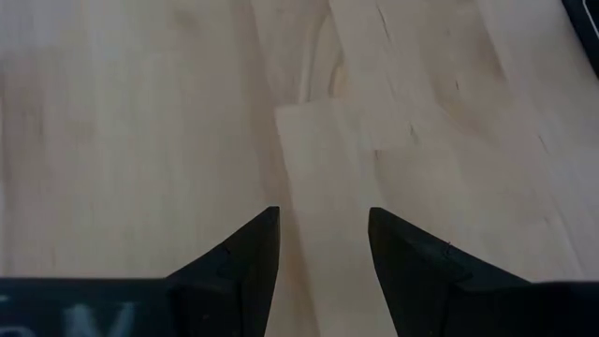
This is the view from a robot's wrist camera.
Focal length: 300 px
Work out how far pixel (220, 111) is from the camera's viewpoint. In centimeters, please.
16.5
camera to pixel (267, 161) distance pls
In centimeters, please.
16.0
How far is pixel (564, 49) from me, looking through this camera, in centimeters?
18.9
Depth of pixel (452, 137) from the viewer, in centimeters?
17.0
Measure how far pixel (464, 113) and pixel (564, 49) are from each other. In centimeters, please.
8.5
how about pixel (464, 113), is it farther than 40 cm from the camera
No
